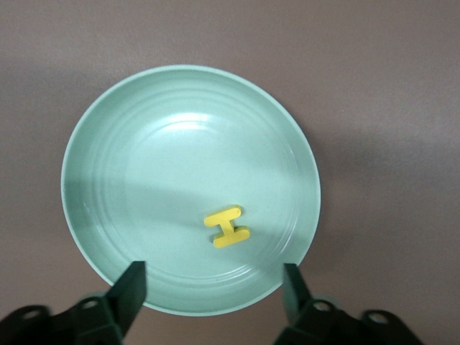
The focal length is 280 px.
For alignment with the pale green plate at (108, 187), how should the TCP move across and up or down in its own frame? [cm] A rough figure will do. 9 to the left, then 5 up
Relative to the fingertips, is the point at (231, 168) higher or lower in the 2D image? higher
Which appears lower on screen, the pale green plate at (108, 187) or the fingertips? the fingertips
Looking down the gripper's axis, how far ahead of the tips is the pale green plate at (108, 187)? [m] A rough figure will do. 0.07
